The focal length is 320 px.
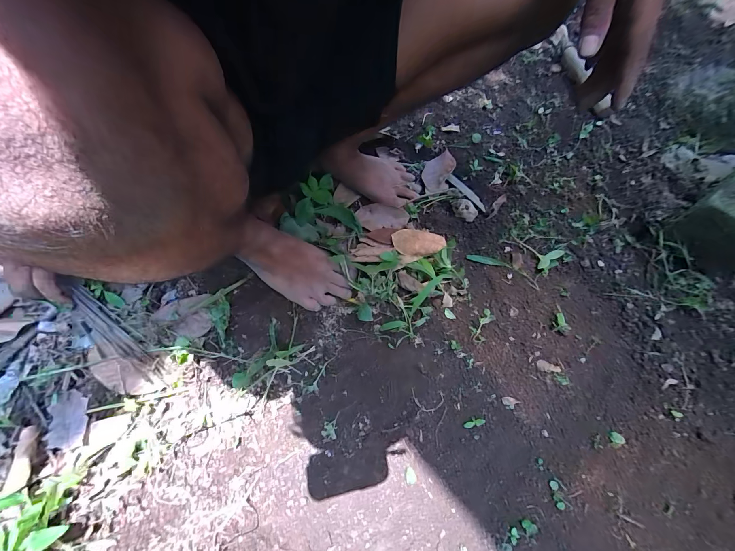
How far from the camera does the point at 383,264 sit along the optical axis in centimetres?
53.8

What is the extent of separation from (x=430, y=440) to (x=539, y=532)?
15.0cm

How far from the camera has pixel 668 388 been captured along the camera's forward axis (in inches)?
17.67

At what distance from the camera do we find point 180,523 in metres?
0.378

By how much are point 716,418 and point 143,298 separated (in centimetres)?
81.4

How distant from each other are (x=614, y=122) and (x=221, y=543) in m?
1.073

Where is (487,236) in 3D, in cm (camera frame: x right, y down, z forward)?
(21.9, -7.1, 58.1)

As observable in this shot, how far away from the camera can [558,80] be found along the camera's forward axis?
819mm

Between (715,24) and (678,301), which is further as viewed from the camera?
(715,24)

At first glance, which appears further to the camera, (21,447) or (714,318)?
(714,318)

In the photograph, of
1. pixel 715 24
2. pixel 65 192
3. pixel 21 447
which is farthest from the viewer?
pixel 715 24

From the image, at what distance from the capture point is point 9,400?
381mm

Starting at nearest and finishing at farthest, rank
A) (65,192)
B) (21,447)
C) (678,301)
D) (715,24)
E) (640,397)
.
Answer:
(65,192) → (21,447) → (640,397) → (678,301) → (715,24)

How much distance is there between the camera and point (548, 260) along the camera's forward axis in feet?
1.774

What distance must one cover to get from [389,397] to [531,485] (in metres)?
0.202

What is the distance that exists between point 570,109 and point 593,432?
696 mm

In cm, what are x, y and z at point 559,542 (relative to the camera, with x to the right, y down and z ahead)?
(22.4, 31.0, 37.0)

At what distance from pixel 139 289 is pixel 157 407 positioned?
0.178 m

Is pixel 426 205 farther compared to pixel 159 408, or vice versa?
pixel 426 205

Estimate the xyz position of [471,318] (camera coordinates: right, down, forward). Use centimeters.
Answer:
(16.9, 7.0, 51.5)

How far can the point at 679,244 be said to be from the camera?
51.5 centimetres

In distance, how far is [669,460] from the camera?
0.408 metres

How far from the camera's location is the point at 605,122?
739 mm
